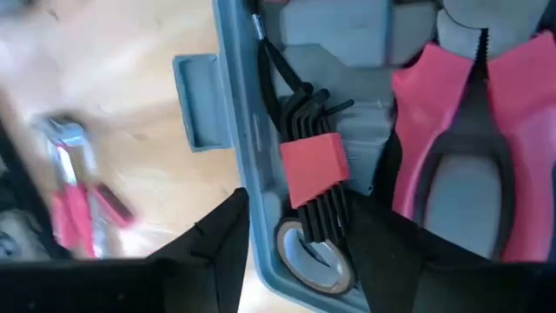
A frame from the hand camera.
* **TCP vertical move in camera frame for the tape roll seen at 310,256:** down
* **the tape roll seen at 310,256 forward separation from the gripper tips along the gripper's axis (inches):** 0.4
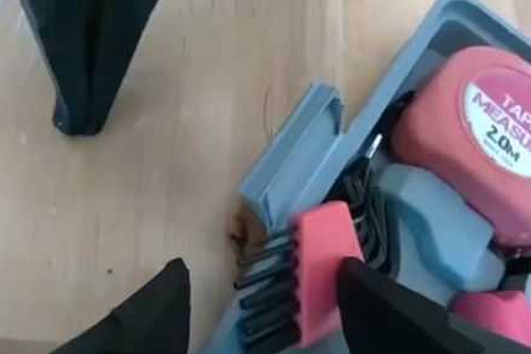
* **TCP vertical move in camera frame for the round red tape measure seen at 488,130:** up
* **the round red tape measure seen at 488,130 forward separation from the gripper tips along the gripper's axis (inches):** 1.0
